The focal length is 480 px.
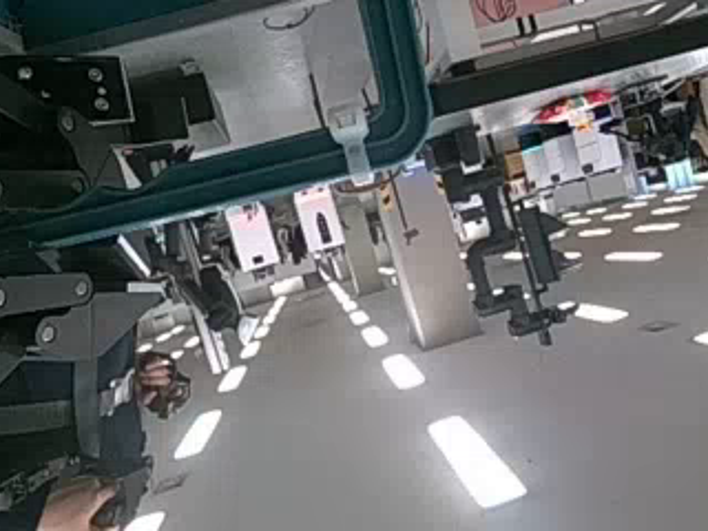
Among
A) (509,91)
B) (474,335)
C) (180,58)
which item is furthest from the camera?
(474,335)

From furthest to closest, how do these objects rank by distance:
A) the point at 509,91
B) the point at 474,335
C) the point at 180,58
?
the point at 474,335 → the point at 180,58 → the point at 509,91

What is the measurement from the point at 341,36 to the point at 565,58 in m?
1.496

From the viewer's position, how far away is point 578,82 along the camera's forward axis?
1.421 metres

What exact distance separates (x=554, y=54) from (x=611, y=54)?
0.177 meters

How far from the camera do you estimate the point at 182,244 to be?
2.348 m

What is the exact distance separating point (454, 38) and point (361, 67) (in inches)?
69.66

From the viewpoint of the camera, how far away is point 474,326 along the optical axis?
18.155ft

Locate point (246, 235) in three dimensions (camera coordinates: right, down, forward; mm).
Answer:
(-1283, -355, 5773)

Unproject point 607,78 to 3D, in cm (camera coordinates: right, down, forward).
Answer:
(78.2, -57.8, 147.4)

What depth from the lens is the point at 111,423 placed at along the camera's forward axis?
96.6cm

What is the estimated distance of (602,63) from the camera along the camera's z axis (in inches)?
55.37

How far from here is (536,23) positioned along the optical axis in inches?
56.08

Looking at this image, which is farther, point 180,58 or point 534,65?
point 180,58

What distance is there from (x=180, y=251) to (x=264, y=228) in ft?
11.388

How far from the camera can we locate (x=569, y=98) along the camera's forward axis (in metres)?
1.634

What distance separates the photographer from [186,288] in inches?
93.01

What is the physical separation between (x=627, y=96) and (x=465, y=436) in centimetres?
248.3

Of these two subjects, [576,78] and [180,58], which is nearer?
[576,78]

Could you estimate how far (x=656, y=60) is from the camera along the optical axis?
1.448m

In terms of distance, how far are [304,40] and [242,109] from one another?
81.7 centimetres

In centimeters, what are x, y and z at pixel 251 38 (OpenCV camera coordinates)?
(-49.9, -110.2, 233.8)
